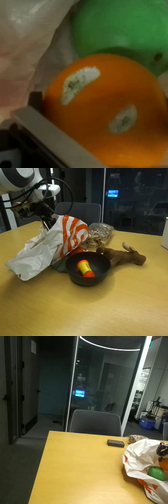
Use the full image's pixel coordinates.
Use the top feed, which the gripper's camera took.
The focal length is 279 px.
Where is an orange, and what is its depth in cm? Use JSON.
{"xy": [104, 108], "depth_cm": 13.7}
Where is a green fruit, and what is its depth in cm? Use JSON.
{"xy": [125, 22], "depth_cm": 18.3}
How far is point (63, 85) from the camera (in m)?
0.147
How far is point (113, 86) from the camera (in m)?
0.140
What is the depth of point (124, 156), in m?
0.137
